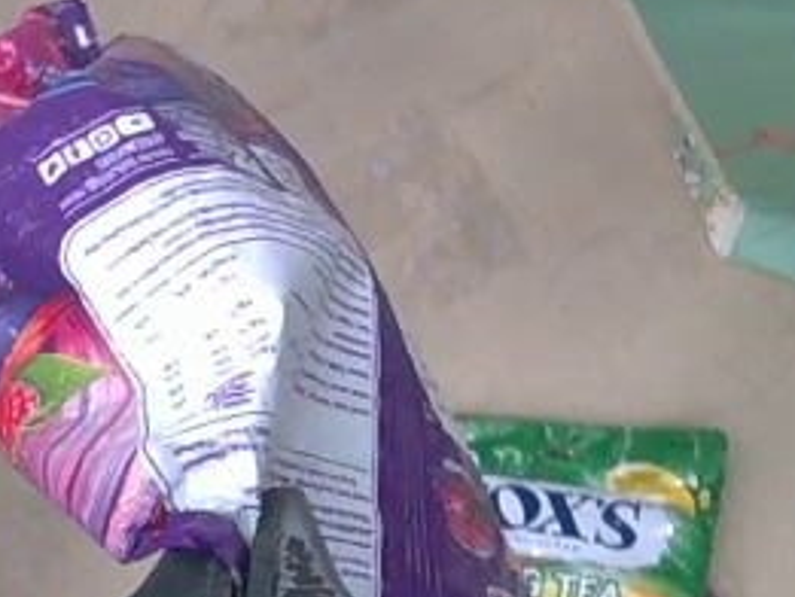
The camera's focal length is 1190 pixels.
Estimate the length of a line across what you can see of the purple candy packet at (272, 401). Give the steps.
Real size ≈ 5.0 cm
Edges: (82, 525), (398, 320)
Apparent size = √((398 − 82)² + (525 − 320)²) = 377 px
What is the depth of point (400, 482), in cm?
15.5
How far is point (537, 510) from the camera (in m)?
0.44
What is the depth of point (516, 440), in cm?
45.7
